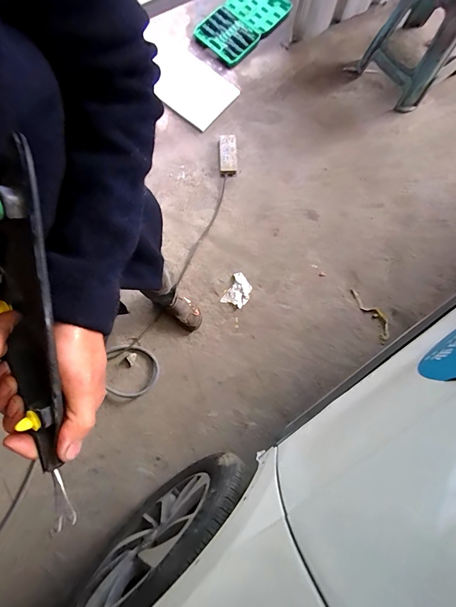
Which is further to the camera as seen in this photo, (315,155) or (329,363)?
(315,155)

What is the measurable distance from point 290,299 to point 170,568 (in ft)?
3.449

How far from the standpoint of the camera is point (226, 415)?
1.335 meters

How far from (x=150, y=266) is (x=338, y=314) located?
1.078 metres

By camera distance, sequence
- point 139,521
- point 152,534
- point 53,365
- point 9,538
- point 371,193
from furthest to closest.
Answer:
point 371,193 → point 9,538 → point 139,521 → point 152,534 → point 53,365

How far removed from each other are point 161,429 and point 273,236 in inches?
38.36

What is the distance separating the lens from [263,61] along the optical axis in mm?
1768

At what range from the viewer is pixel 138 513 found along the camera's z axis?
1.139 m

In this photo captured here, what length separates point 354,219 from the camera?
1542 mm

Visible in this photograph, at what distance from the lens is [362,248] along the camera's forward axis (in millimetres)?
1515

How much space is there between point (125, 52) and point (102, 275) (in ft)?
0.591

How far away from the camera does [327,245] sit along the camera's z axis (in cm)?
150.8

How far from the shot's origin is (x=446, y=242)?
1527 mm

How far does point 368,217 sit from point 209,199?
0.758m

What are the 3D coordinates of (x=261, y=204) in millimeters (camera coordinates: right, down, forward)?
(159, -471, 1537)

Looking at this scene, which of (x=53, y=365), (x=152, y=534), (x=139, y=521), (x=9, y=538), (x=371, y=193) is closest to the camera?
(x=53, y=365)

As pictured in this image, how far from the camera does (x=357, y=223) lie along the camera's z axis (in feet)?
5.061

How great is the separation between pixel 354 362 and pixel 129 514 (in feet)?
3.616

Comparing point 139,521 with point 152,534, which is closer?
point 152,534

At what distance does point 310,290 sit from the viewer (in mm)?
1456

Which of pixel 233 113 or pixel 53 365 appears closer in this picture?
pixel 53 365

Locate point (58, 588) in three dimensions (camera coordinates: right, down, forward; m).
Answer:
(-0.641, 1.080, 1.180)

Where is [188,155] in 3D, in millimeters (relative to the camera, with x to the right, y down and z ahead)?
(-190, -705, 1538)
